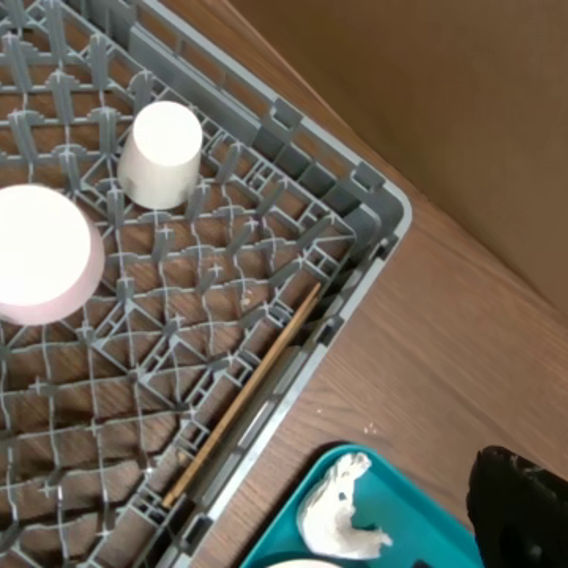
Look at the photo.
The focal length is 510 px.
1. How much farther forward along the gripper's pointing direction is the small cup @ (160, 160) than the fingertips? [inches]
Approx. 13.7 inches.
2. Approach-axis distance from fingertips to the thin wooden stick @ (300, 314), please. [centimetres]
Close to 37.4 centimetres.
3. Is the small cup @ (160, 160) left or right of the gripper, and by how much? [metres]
Should be 0.054 metres to the left.
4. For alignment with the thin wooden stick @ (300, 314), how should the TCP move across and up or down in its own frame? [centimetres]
Go 7.3 centimetres to the right and 17.8 centimetres down.
